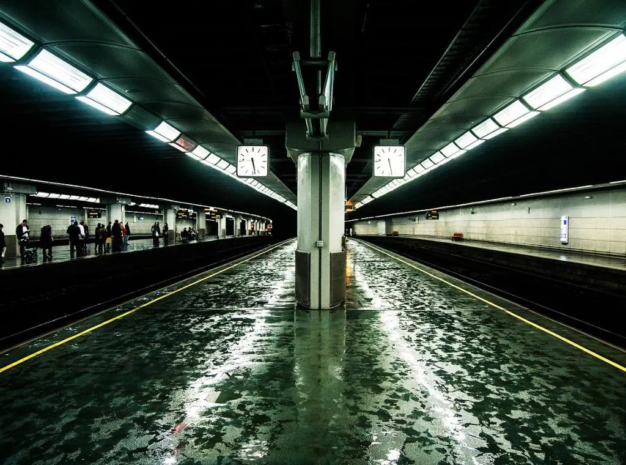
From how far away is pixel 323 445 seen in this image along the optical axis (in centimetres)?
309

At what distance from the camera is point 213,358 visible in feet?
17.0

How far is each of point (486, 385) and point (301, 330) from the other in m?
3.23

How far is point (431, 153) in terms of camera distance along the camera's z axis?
12.1 m

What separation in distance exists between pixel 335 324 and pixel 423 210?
114ft

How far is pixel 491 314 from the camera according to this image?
26.4 ft

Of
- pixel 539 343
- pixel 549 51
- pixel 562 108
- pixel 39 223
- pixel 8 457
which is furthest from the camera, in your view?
pixel 39 223

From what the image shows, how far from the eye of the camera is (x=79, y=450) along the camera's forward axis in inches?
119

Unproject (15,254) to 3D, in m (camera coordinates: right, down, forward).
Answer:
(-15.38, 1.12, 19.31)

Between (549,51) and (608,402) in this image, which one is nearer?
(608,402)

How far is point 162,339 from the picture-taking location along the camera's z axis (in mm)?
6129

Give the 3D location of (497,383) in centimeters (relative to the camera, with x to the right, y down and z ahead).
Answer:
(216, 176, 437)

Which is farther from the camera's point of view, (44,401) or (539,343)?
(539,343)

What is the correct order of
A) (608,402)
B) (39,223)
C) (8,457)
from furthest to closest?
(39,223) > (608,402) > (8,457)

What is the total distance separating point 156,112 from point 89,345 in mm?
4798

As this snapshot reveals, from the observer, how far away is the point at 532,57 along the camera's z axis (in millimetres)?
5164

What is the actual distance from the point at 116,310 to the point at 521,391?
7.99 metres

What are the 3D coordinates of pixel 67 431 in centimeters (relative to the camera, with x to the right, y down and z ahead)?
(-218, 176, 332)

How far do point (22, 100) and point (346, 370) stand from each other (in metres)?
8.23

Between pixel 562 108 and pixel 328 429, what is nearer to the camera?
pixel 328 429

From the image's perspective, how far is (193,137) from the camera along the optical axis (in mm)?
10305

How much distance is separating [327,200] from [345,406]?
531 cm

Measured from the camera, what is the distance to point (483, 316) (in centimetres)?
791
